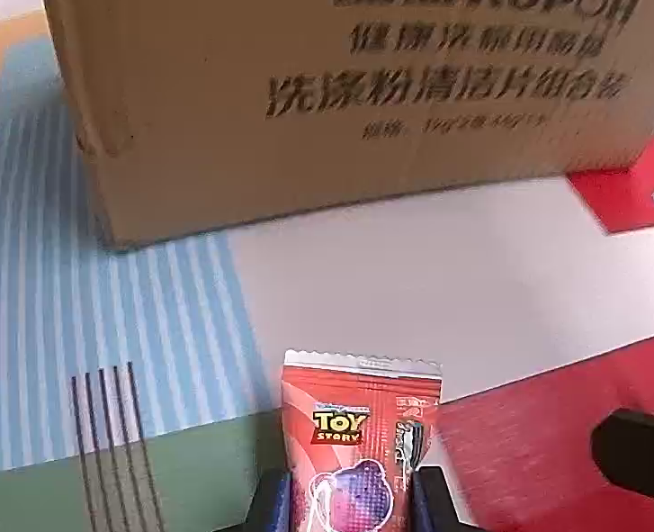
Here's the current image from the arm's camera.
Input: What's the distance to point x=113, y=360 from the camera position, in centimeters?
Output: 15.3 centimeters
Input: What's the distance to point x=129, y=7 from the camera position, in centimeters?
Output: 10.9 centimeters
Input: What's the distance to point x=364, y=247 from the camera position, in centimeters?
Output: 18.7 centimeters
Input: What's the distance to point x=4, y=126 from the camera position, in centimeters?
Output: 22.0 centimeters
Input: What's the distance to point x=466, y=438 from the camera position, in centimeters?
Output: 14.7 centimeters
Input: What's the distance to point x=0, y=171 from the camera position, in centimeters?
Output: 20.1 centimeters
